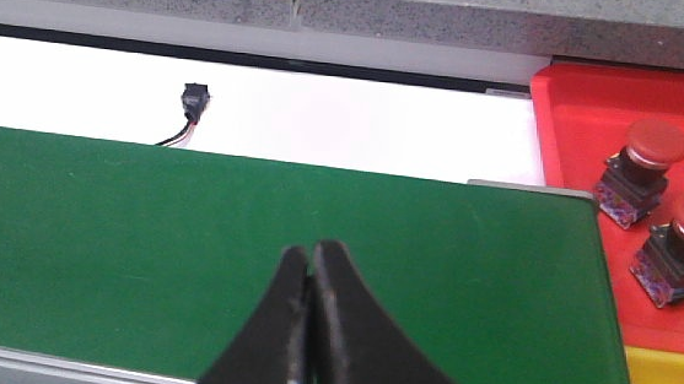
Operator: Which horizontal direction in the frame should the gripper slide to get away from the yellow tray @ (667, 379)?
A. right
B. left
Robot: B
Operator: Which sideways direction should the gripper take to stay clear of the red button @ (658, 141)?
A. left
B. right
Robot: A
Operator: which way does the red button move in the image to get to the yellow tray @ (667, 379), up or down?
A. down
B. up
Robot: A
